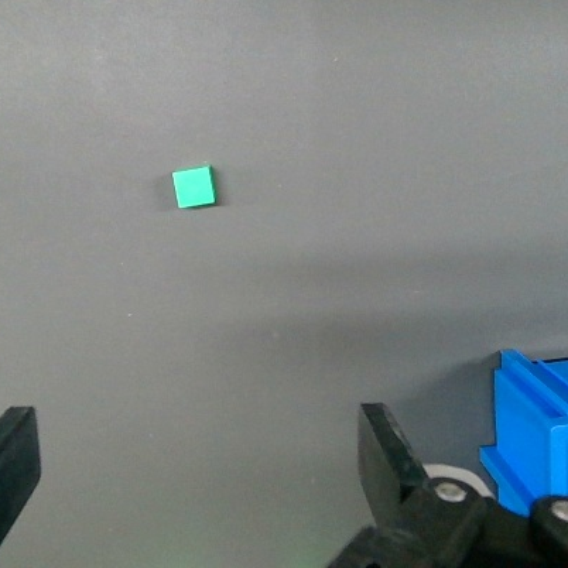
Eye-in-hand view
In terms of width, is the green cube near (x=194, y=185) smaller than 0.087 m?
yes
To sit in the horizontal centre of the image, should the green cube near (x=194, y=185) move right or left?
right
